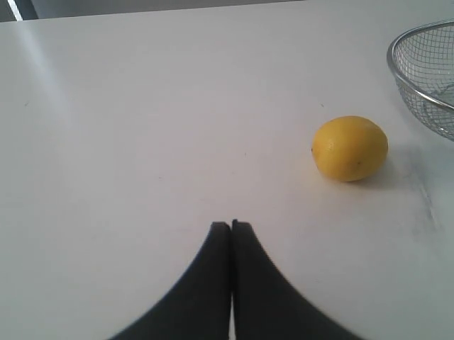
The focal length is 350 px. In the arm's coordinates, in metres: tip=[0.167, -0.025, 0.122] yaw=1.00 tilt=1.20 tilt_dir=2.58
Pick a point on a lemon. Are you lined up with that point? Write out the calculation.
Lemon: at (350, 147)
Going straight down, the gripper lands: below the image
Gap right in the image ≈ 0.094 m
Gap up in the image ≈ 0.140 m
Image right, in the arm's axes = (cos(yaw), sin(yaw)) = (cos(1.00), sin(1.00)) = (0.540, 0.841)
Image up, in the arm's axes = (-sin(yaw), cos(yaw)) = (-0.841, 0.540)
Move = gap right × image right + gap up × image up = 0.094 × (0.540, 0.841) + 0.140 × (-0.841, 0.540) = (-0.067, 0.155) m
Goal = tip + move = (0.167, -0.025) + (-0.067, 0.155) = (0.100, 0.130) m
Distance to move = √((-0.067)² + 0.155²) = 0.169 m
Lined up (within 0.02 m)? 0.169 ≥ 0.02, so no
